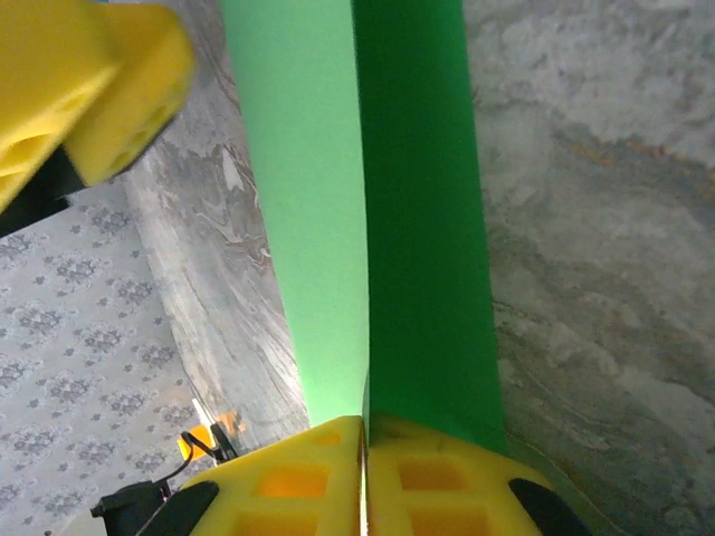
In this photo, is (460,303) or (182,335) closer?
(460,303)

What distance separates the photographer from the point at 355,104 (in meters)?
0.091

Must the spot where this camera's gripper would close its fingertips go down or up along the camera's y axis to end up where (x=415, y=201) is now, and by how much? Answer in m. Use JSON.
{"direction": "up", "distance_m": 0.048}

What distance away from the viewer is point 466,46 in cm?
6.5

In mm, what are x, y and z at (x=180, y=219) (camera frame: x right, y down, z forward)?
(-128, -35, 313)

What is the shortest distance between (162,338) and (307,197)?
67.8 centimetres

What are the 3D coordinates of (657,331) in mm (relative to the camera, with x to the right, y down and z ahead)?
(37, 8, 54)

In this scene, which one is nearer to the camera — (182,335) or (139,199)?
(139,199)

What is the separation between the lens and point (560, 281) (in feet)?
0.210

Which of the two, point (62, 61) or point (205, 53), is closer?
point (62, 61)

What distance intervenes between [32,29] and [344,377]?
0.116m

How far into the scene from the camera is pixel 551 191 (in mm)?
61

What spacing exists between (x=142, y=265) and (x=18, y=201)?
58.3 cm

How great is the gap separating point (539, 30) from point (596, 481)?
68 mm

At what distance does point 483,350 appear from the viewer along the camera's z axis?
0.082 metres

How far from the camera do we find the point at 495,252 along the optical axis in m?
0.073

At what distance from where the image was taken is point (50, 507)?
66.1 cm

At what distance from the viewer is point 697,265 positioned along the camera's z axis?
4.8cm

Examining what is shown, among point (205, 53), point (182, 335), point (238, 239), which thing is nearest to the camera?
point (205, 53)

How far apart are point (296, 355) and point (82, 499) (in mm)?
731

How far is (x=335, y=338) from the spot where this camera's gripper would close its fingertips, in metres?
0.048

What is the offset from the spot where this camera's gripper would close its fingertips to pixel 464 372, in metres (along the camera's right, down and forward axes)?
(0.020, -0.015, -0.007)

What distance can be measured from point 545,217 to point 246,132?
11.7cm

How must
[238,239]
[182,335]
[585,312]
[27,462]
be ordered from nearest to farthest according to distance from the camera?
[585,312] < [238,239] < [182,335] < [27,462]

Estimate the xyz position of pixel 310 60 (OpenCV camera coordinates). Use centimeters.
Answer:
(-1.2, -4.9, 10.3)

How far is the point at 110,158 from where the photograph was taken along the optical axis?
0.460ft

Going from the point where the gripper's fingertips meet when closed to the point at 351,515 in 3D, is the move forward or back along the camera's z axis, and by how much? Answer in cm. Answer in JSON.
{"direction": "back", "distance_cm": 3.7}
